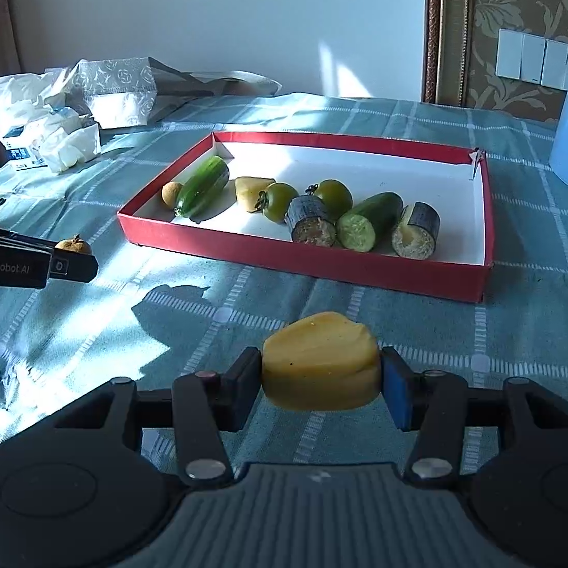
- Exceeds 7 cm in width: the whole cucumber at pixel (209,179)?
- nope
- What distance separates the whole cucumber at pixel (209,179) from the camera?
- The camera is separated from the whole cucumber at pixel (209,179) by 35.6 cm.
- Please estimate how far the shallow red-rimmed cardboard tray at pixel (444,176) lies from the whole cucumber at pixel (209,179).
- Measured point to point, the shallow red-rimmed cardboard tray at pixel (444,176) and the whole cucumber at pixel (209,179) are 23.8 cm apart.
